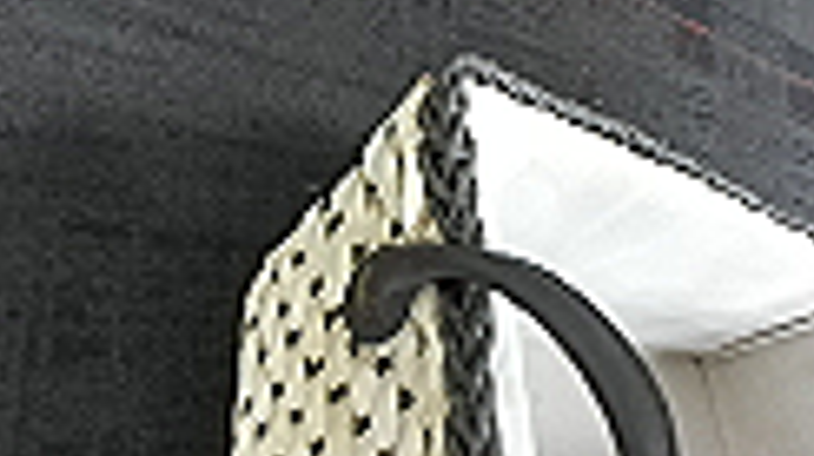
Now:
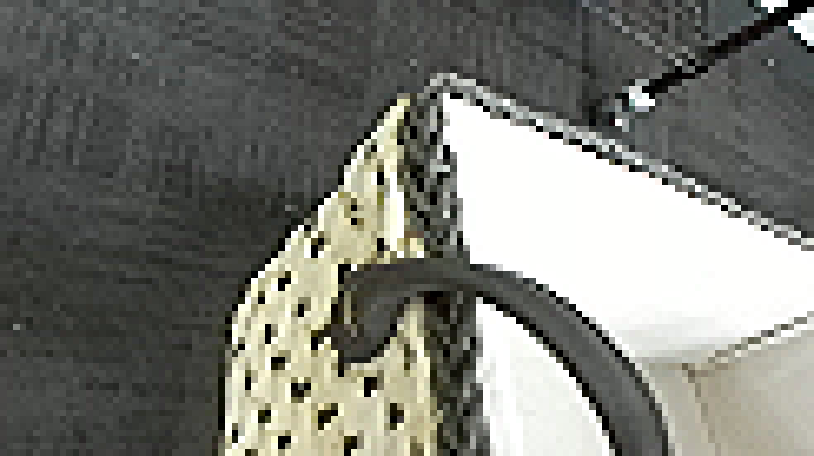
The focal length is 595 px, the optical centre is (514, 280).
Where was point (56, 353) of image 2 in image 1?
[9, 173]
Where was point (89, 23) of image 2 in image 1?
out of view
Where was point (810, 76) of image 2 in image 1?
out of view
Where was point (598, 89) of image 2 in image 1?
out of view
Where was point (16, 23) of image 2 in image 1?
out of view
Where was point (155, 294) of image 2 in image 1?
[169, 84]
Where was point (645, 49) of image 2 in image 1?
out of view
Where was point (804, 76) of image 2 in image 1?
out of view
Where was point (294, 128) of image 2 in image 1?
out of view
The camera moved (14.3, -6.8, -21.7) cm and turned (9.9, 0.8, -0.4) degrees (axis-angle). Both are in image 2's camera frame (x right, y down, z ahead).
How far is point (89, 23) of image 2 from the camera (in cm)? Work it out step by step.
Match in image 1: out of view, so can't triangulate
Depth ≈ 57.8 cm
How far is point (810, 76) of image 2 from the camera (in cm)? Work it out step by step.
Match in image 1: out of view, so can't triangulate
Depth ≈ 154.5 cm
